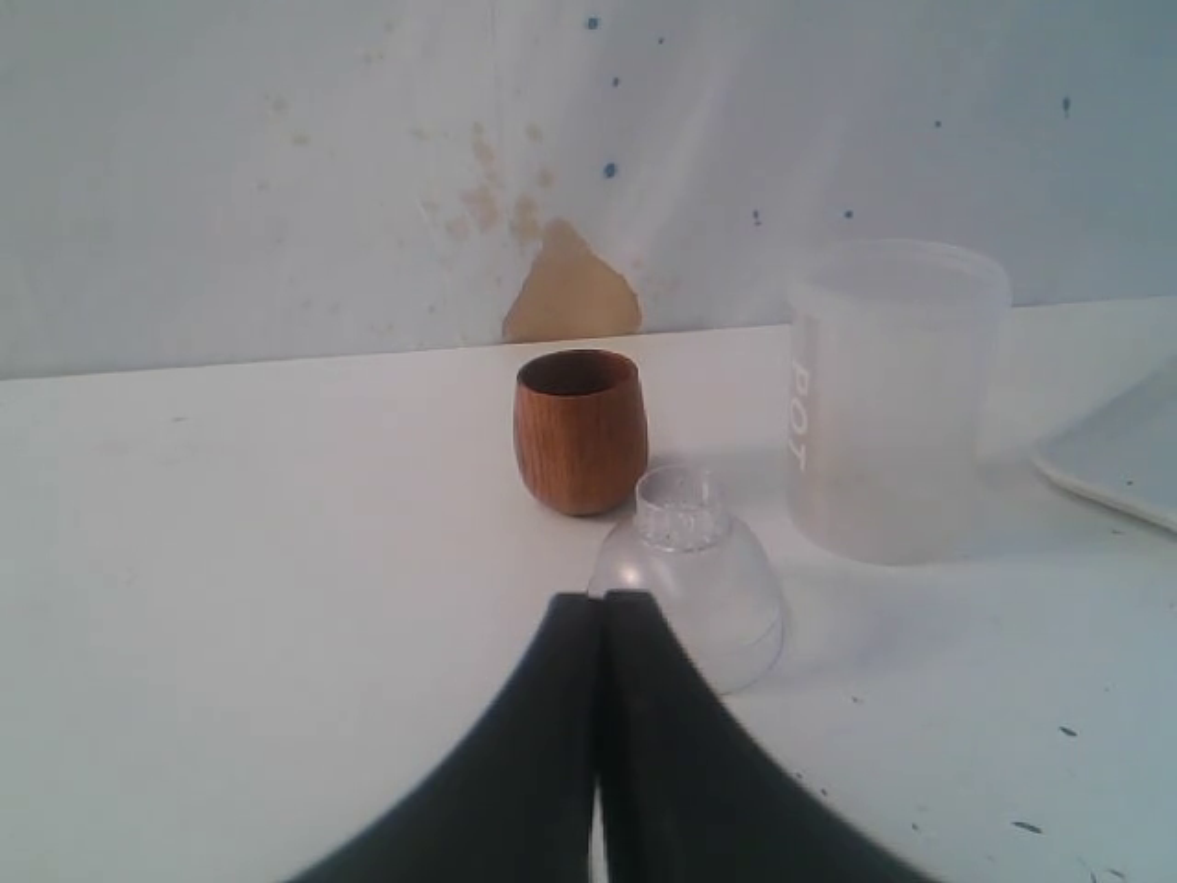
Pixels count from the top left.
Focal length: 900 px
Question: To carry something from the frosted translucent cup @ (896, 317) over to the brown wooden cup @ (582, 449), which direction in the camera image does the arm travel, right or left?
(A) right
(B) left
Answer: (B) left

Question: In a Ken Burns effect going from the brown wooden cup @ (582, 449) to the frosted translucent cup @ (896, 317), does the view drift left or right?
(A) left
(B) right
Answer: (B) right

